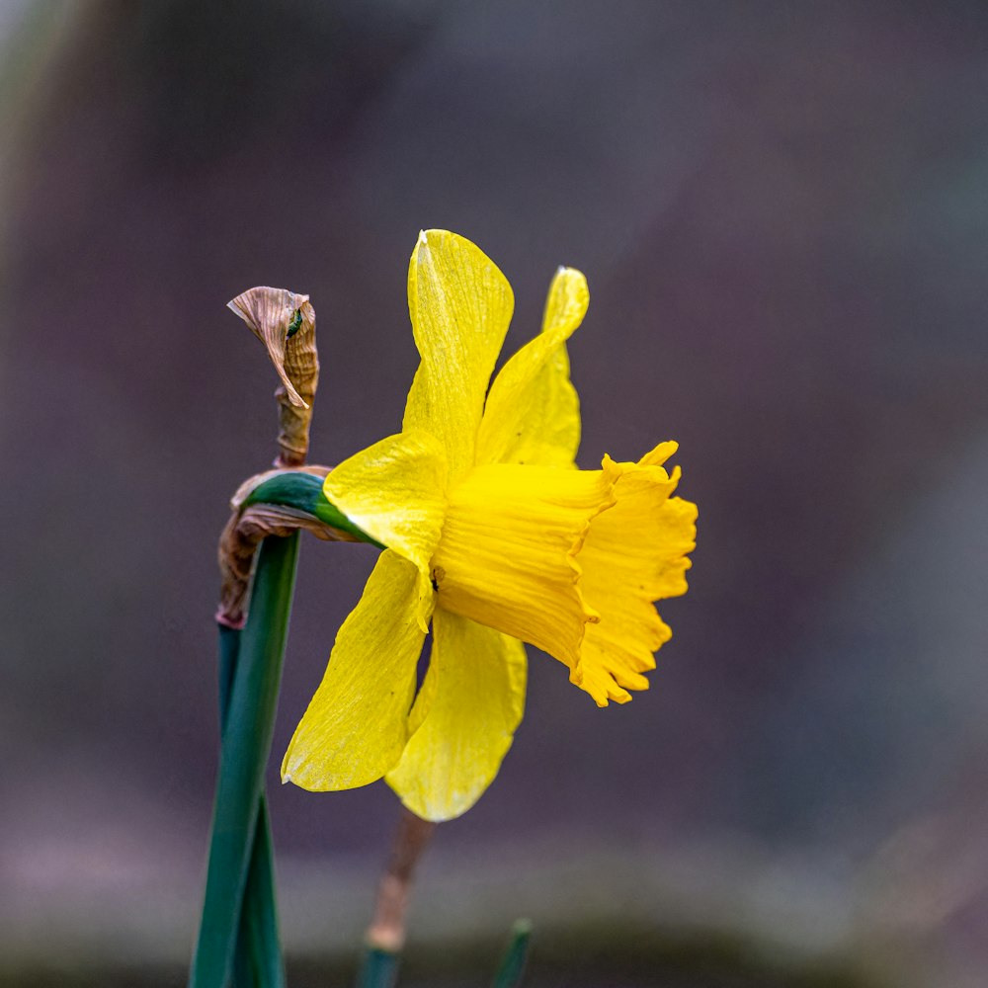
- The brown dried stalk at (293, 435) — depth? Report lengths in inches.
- It's roughly 7.5 inches from the lens.
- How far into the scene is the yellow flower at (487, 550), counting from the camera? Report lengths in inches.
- That's 8.1 inches.
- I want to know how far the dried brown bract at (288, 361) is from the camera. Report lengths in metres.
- Approximately 0.187 metres.
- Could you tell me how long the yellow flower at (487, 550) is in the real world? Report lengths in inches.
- Approximately 3.3 inches.
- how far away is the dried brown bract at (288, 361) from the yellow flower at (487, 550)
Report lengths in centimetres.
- About 4.1 centimetres.
